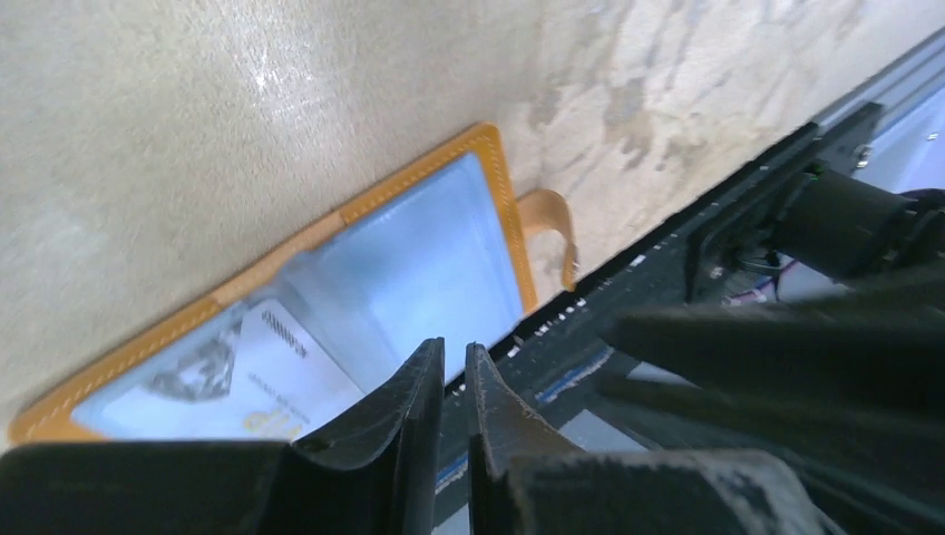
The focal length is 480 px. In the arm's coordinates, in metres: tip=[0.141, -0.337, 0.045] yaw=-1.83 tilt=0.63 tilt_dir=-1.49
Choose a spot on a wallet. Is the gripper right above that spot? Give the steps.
Wallet: pixel (405, 272)
Where the gripper would land: (402, 292)
Error right in the picture ≈ 0.001 m
Error up in the picture ≈ 0.009 m
Picture right, in the arm's axes = (cos(yaw), sin(yaw)) = (cos(-1.83), sin(-1.83)) = (-0.256, -0.967)
Picture up, in the arm's axes = (-sin(yaw), cos(yaw)) = (0.967, -0.256)
Move = error right × picture right + error up × picture up = 0.001 × (-0.256, -0.967) + 0.009 × (0.967, -0.256) = (0.008, -0.003) m
New position = tip + move = (0.141, -0.337) + (0.008, -0.003) = (0.149, -0.340) m
Length of the move = √(0.008² + (-0.003)²) = 0.009 m
Lined up (within 0.02 m)? 0.009 < 0.02, so yes
